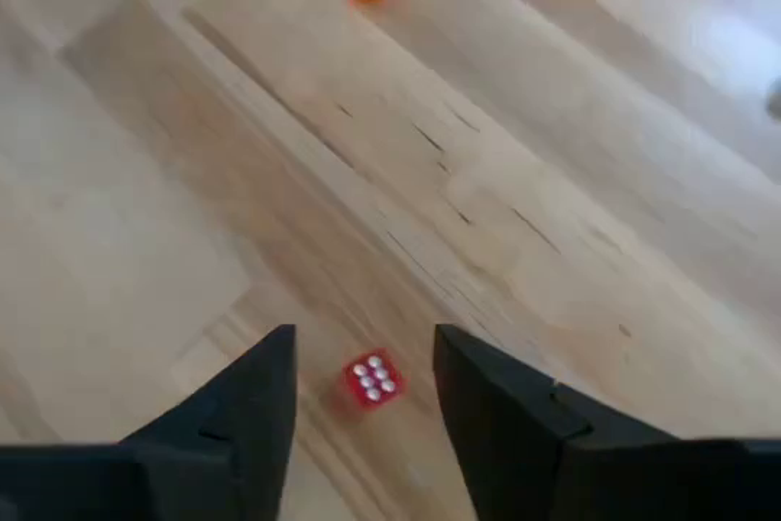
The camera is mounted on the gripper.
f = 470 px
* **Image vertical correction to aim the jaws at the red die seen at (x=370, y=374):** down
* **TCP to the red die seen at (x=370, y=374) along tool axis:** 25 mm
